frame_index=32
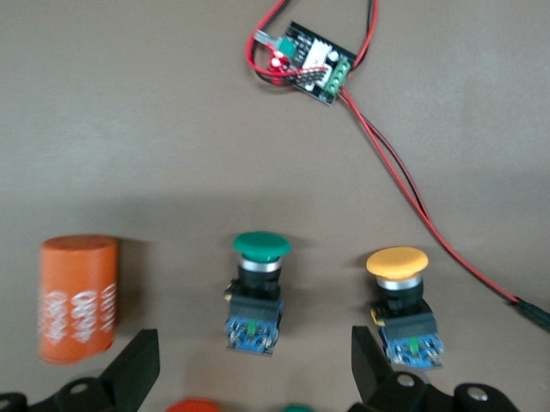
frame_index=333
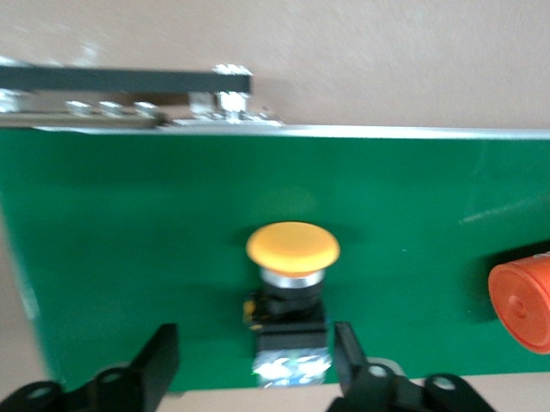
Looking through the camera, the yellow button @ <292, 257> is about 149 mm away.
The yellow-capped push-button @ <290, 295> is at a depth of 157 mm.
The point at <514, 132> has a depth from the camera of 228 mm.
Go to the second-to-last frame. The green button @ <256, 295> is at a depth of 222 mm.
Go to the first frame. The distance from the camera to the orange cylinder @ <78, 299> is 220 mm.
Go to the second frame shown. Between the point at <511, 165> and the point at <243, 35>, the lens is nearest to the point at <511, 165>.
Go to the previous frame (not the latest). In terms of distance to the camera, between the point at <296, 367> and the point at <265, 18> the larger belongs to the point at <296, 367>.
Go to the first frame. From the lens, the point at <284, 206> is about 239 mm away.
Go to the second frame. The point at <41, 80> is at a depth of 141 mm.
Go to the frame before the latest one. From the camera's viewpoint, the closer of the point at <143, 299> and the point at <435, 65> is the point at <435, 65>.
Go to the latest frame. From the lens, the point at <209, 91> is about 166 mm away.
